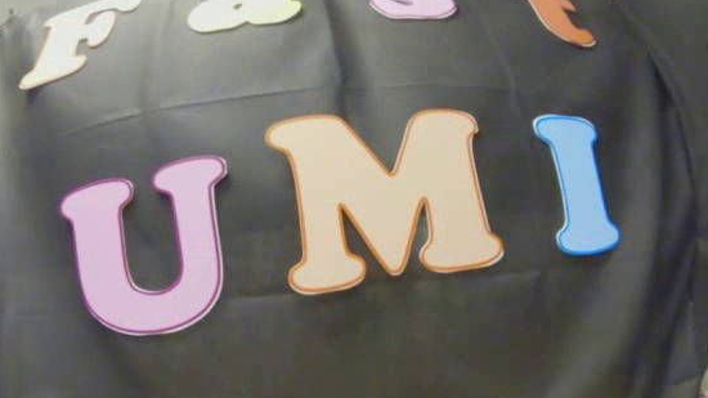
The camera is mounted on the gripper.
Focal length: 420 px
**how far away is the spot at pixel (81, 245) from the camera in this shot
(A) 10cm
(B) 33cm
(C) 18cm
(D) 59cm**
D

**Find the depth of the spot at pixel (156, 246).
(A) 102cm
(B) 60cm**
B

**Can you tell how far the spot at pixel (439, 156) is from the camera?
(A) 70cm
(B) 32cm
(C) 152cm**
A

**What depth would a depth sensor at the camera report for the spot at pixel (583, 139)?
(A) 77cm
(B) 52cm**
A

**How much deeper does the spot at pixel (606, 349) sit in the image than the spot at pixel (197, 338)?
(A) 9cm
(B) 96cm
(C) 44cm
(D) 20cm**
A

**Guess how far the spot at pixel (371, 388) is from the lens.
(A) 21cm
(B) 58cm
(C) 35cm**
B

